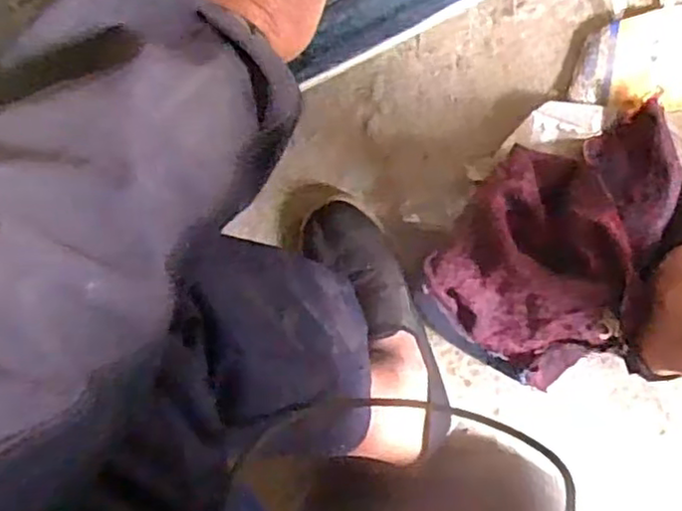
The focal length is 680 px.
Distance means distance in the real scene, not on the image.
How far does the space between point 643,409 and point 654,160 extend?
0.249 m

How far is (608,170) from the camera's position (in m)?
0.571

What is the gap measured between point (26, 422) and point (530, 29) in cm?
53.6

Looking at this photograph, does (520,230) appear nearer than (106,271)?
No

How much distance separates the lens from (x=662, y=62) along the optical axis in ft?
1.882

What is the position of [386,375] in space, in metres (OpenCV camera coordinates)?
(0.037, 0.096, 0.550)

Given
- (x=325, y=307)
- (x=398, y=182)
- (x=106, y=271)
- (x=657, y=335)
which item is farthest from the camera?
(x=398, y=182)

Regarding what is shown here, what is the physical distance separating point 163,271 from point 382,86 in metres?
0.423

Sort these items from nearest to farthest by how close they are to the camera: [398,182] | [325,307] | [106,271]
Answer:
[106,271] < [325,307] < [398,182]

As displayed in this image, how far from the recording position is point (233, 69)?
10.40 inches

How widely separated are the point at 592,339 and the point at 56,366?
1.647ft

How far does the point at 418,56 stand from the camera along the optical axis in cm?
60.3

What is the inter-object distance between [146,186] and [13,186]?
0.040 metres

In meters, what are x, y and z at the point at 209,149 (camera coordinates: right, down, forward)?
(-0.048, -0.039, 0.251)

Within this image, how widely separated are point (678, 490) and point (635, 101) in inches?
14.49

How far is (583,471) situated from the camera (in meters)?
0.663

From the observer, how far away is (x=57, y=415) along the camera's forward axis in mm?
187

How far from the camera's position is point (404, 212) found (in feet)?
2.001

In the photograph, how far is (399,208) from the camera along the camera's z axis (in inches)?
24.22

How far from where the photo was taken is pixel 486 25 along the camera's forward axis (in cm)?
59.0

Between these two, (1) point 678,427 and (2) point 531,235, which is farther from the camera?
(1) point 678,427

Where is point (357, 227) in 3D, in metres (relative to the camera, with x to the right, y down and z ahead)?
(0.016, -0.027, 0.626)

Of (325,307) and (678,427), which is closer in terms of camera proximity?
(325,307)
